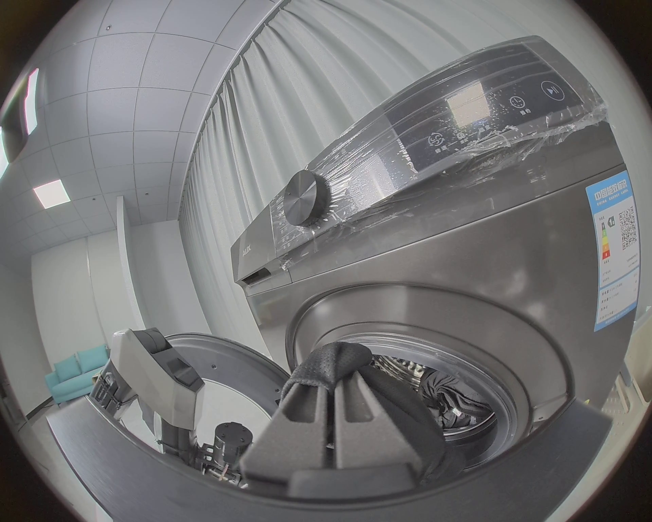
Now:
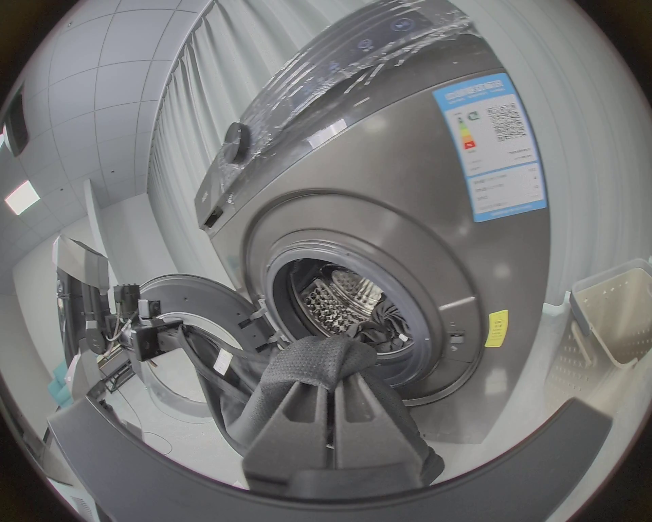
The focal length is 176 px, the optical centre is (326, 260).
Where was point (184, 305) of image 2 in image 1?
[212, 372]
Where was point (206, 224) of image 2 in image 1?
[244, 280]
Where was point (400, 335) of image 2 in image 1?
[454, 410]
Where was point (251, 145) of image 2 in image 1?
[331, 206]
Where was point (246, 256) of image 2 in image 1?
[294, 329]
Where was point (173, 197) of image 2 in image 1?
[204, 230]
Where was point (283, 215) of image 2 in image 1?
[362, 301]
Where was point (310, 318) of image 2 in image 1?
hidden
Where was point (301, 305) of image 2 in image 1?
hidden
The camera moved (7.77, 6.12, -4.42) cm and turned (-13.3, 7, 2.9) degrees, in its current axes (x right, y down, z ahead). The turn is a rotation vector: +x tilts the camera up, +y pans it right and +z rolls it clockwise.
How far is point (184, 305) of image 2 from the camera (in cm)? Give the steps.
Match in image 1: (212, 372)
Lens distortion: too large to triangulate
Depth ≈ 32.6 cm
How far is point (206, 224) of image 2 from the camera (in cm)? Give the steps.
Match in image 1: (244, 280)
Lens distortion: too large to triangulate
Depth ≈ 37.2 cm
